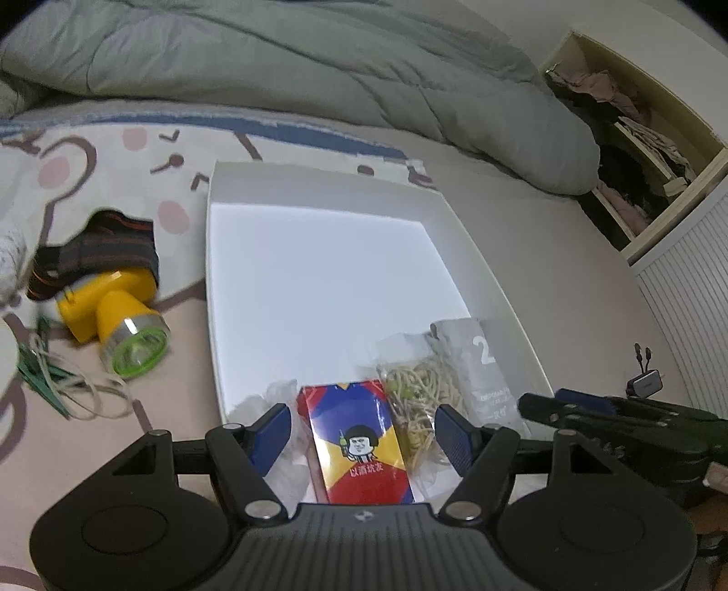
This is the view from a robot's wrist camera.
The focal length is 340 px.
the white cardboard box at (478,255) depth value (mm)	357
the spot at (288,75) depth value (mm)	436
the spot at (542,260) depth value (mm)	588
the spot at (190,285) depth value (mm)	245
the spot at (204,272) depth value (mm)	258
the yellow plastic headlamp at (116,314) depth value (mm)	167
